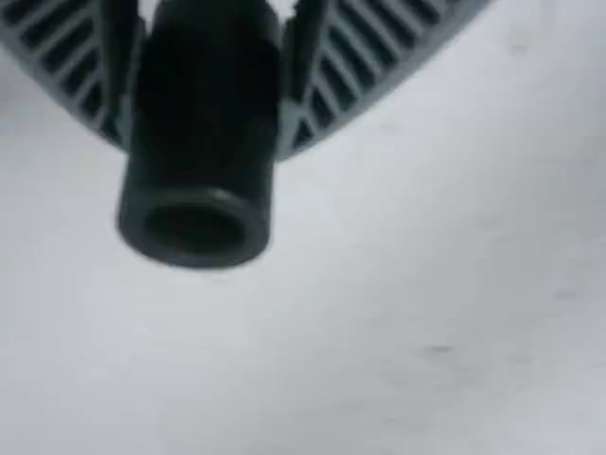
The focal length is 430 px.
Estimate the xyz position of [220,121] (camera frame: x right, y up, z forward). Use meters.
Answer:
(-0.018, 0.023, 0.101)

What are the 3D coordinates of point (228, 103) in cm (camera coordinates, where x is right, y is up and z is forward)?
(-1.7, 2.8, 10.3)

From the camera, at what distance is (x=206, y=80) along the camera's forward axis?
0.104 metres

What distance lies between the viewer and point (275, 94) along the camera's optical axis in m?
0.112

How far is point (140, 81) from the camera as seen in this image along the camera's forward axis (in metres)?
0.109

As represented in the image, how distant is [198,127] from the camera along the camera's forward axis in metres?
0.099

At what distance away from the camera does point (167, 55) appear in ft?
0.356

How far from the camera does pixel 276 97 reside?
0.370 ft

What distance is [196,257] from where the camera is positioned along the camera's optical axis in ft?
0.363

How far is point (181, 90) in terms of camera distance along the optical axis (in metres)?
0.103

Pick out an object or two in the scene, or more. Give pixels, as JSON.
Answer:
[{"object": "black sleeve", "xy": [199, 161]}]
